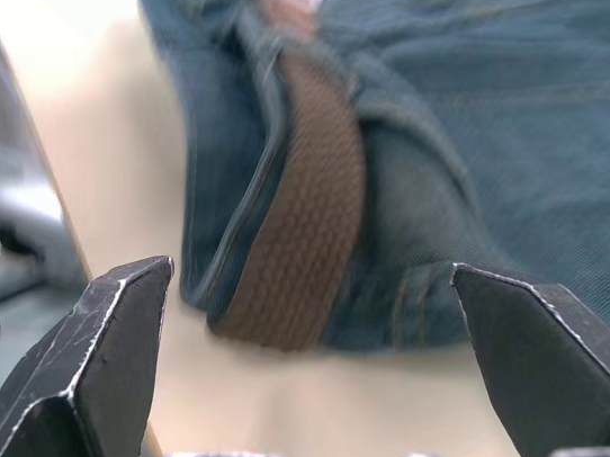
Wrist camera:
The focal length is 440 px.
1. Where along the depth axis is point (469, 205), counting from the camera?
17.1 cm.
2. How far off is point (588, 73) from whoever took this picture?
23.5 cm.
3. Out of point (539, 179) and point (400, 176), which is closer in?
Point (400, 176).
4. I want to know how far point (539, 179) is from point (588, 73).
9.0 cm.
5. Report the depth value at point (194, 421).
13.9 cm.
6. What's the camera depth reading for point (269, 88)?
14.8 cm.
